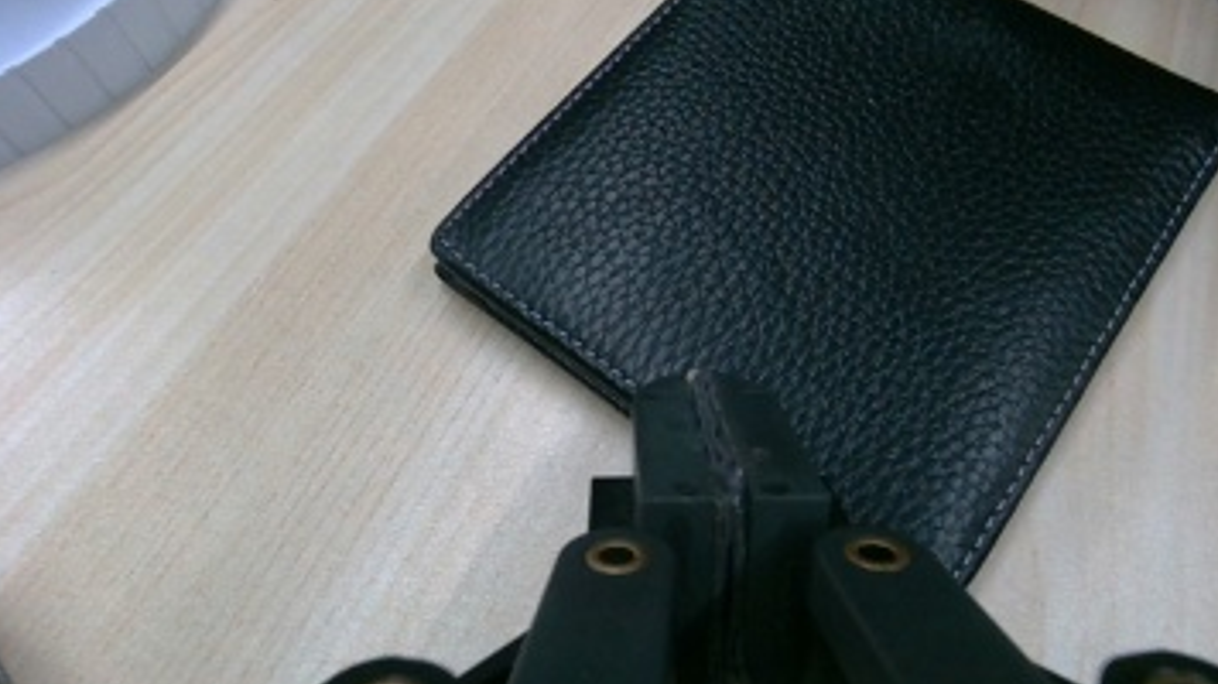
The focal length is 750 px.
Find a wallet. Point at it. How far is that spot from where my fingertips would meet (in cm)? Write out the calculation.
Where the fingertips would meet: pixel (703, 432), depth ≈ 11.4 cm
Wallet: pixel (843, 203), depth ≈ 12.8 cm
Forward = object depth − fingertip depth = 12.8 − 11.4 = 1.4 cm
Right of the fingertips ≈ 2.6 cm
Down from the fingertips ≈ -3.9 cm
Straight-line distance = √(forward² + right² + down²) = √(1.4² + 2.6² + (-3.9)²) = 4.9 cm
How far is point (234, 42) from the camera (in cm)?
16.1
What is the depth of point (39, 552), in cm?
11.0
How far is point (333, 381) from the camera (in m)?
0.123
